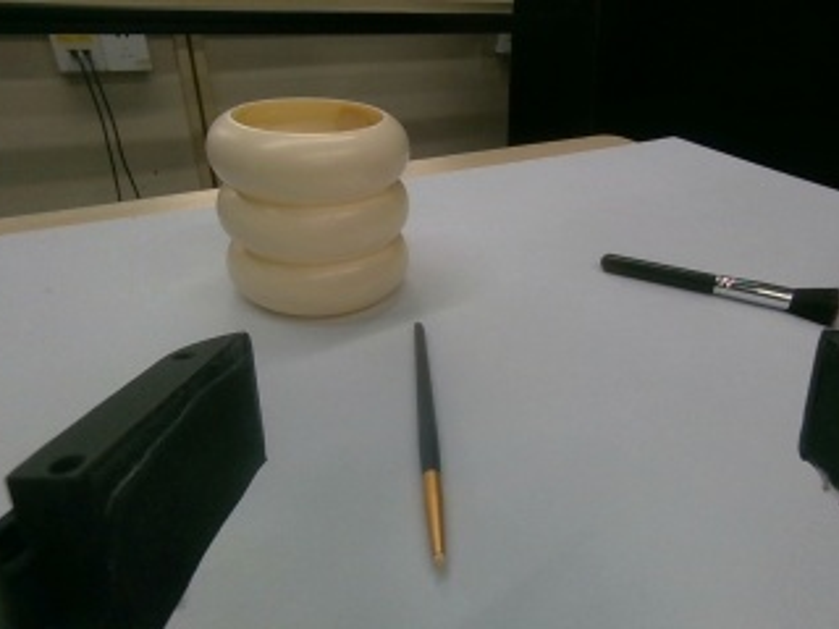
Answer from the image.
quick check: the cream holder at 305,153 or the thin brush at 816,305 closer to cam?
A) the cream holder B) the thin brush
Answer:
A
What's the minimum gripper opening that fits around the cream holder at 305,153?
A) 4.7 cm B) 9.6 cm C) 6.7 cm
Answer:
B
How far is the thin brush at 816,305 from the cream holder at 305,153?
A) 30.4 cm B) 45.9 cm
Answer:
A
